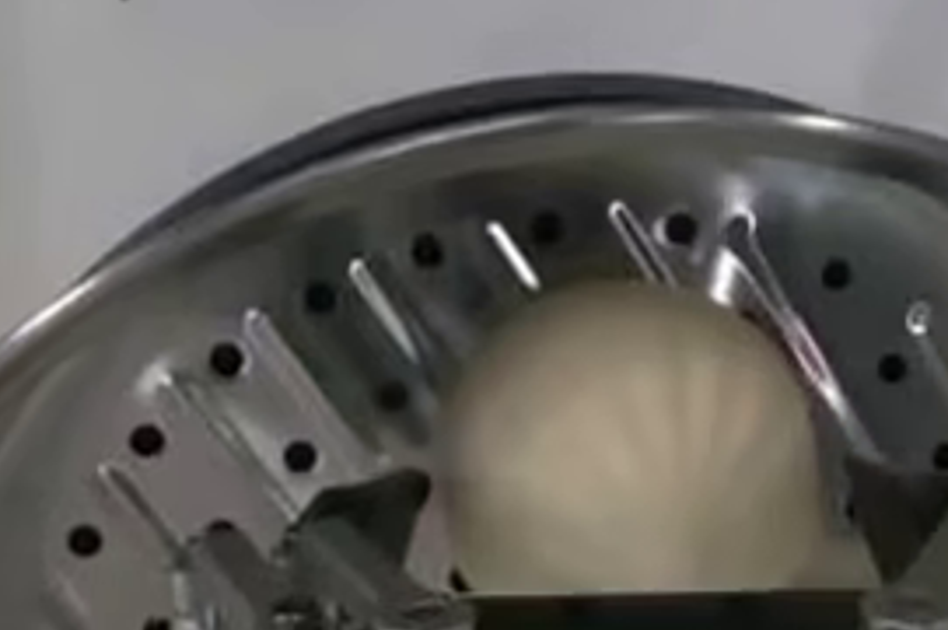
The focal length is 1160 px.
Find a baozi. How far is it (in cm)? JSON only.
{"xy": [638, 425], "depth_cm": 23.6}
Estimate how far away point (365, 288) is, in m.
0.231
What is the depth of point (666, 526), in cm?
23.2
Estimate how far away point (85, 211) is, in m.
0.365
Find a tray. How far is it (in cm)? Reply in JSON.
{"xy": [152, 530], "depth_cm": 23.4}
